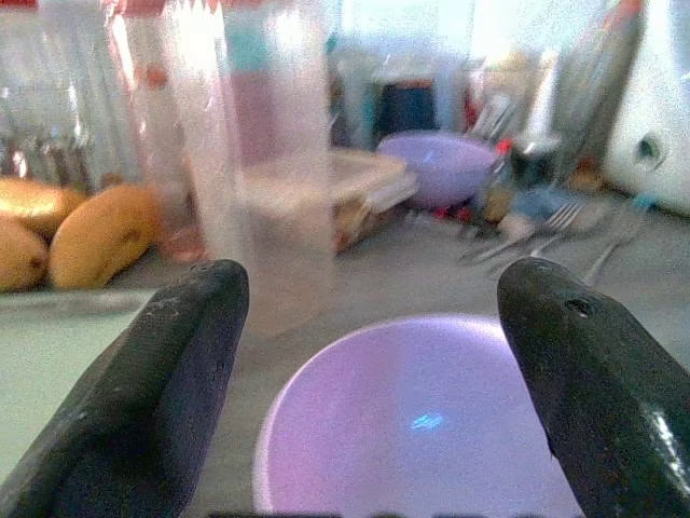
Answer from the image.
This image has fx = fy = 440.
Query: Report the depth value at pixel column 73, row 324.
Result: 11.2in.
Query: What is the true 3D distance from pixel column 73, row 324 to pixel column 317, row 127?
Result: 7.9in.
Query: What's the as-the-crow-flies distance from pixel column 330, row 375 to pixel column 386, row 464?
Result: 1.8in.
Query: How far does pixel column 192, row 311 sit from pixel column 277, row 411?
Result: 4.1in.
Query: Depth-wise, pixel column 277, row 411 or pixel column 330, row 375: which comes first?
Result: Pixel column 277, row 411.
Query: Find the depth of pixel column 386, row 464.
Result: 7.4in.
